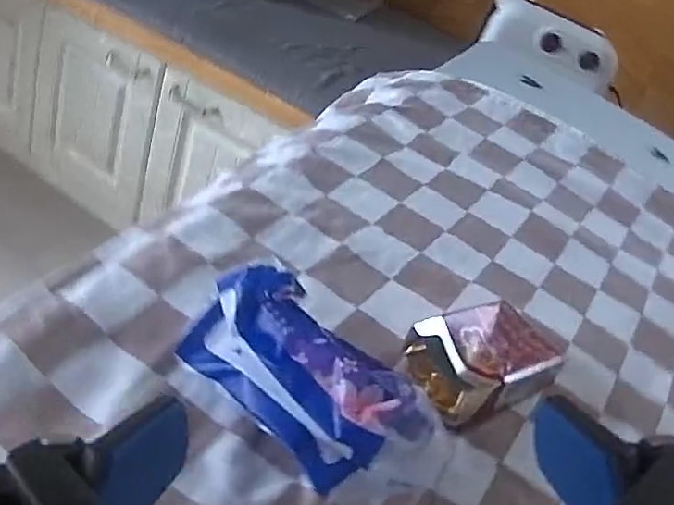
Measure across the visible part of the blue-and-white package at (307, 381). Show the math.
Physical size ≈ 12.4 cm
Opposite edges: (218, 295), (415, 485)
Apparent size = √((415 − 218)² + (485 − 295)²) = 274 px
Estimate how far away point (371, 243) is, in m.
0.44
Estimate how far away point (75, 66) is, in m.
1.26
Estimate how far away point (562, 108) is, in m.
0.76
